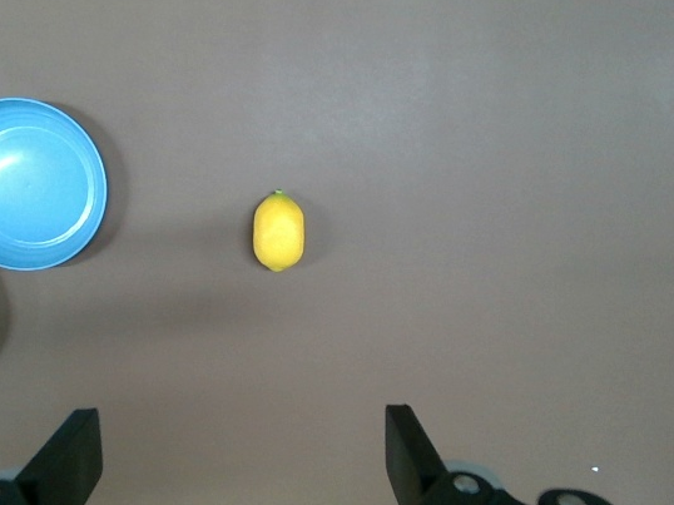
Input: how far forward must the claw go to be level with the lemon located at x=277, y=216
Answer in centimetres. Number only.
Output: 38.0
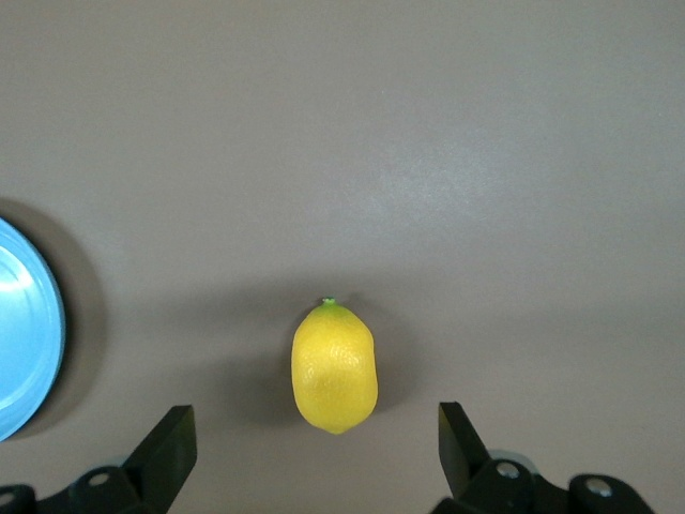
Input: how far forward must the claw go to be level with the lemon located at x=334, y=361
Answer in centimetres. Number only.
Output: 9.9
